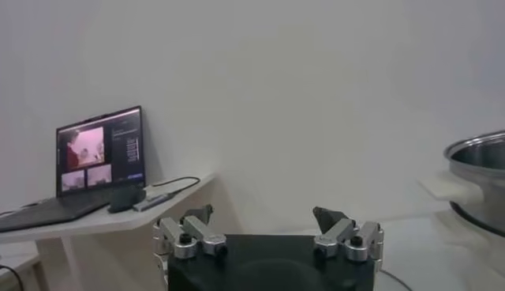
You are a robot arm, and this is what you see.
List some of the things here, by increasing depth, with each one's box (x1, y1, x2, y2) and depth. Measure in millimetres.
silver metal pot: [444, 130, 505, 236]; 400 mm
black laptop: [0, 107, 145, 232]; 852 mm

